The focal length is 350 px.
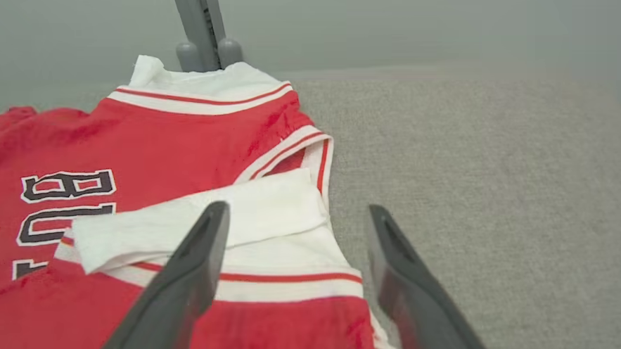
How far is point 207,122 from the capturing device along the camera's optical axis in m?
0.27

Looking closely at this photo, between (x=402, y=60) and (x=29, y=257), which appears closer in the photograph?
(x=29, y=257)

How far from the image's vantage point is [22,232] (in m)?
0.20

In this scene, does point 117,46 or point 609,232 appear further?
point 117,46

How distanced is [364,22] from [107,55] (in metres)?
0.43

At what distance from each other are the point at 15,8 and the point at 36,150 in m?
0.44

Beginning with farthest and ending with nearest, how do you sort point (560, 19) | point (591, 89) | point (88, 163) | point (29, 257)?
point (560, 19) → point (591, 89) → point (88, 163) → point (29, 257)

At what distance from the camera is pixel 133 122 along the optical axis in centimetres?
26.4

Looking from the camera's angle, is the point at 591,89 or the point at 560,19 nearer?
the point at 591,89

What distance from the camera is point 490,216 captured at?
213 mm

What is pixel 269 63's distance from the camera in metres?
0.61

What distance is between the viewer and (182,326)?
0.227 ft

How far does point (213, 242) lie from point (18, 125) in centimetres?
24.9

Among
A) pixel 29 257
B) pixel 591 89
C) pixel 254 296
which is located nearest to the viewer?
pixel 254 296

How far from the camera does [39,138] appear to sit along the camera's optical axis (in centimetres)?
24.4

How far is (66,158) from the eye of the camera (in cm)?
23.9

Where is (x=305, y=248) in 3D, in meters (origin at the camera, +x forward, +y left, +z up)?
(0.188, 0.003, -0.040)

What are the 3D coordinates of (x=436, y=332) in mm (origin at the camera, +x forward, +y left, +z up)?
(68, -25, -32)

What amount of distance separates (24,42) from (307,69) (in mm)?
474

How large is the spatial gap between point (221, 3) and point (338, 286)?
1.648 feet

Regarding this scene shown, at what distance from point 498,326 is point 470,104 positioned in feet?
0.59

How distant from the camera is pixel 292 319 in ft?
0.52

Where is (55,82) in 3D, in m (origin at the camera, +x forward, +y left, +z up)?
(0.612, 0.466, 0.168)
